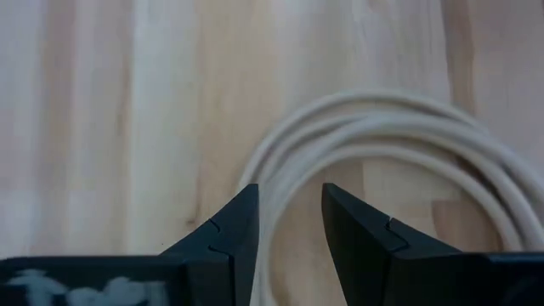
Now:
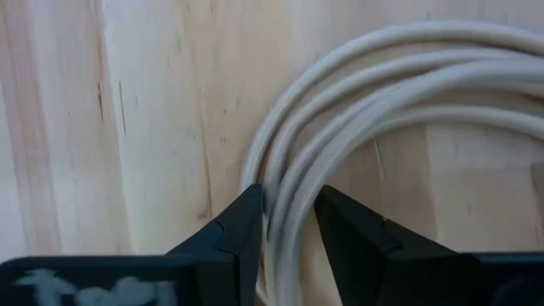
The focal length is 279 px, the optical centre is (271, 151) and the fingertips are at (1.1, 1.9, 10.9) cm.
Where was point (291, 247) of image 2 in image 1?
[266, 256]
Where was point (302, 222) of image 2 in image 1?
[274, 232]
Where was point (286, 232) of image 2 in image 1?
[263, 241]
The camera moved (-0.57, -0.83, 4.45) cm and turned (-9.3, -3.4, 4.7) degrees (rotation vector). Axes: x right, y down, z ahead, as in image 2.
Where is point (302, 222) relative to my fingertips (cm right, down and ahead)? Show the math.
Same point in image 1: (274, 232)
Lens distortion: small
Without the rotation = (274, 232) rotated by (9.3, 3.4, -4.7) degrees = (295, 184)
Disparity in y = 184 − 222 = -38 px
Pixels from centre = 184 − 151 = 33 px
Depth = (focal length × move down − pixels from centre × move ahead) ÷ disparity = (279 × (-0.83) − 33 × 4.45) ÷ (-38) = (-231.57 − 146.85) ÷ (-38) = -378.42 ÷ (-38) = 10.0 cm
Right of the camera = (x − centre x) × depth ÷ focal length = (302 − 271) × 10.0 ÷ 279 = 1.1 cm
Down from the camera = (y − centre y) × depth ÷ focal length = (222 − 151) × 10.0 ÷ 279 = 2.5 cm
Offset = (right, down, depth) − fingertips = (1.1, 2.5, 10.0) − (1.1, 1.9, 10.9) = (0.0, 0.6, -0.9) cm
Between the fingers? yes
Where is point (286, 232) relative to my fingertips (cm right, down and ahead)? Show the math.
Same point in image 1: (263, 241)
Lens distortion: small
Without the rotation = (263, 241) rotated by (9.3, 3.4, -4.7) degrees = (285, 193)
Disparity in y = 193 − 232 = -39 px
Pixels from centre = 193 − 151 = 42 px
Depth = (focal length × move down − pixels from centre × move ahead) ÷ disparity = (279 × (-0.83) − 42 × 4.45) ÷ (-39) = (-231.57 − 186.9) ÷ (-39) = -418.47 ÷ (-39) = 10.7 cm
Right of the camera = (x − centre x) × depth ÷ focal length = (286 − 271) × 10.7 ÷ 279 = 0.6 cm
Down from the camera = (y − centre y) × depth ÷ focal length = (232 − 151) × 10.7 ÷ 279 = 3.1 cm
Offset = (right, down, depth) − fingertips = (0.6, 3.1, 10.7) − (1.1, 1.9, 10.9) = (-0.5, 1.2, -0.2) cm
Between the fingers? maybe
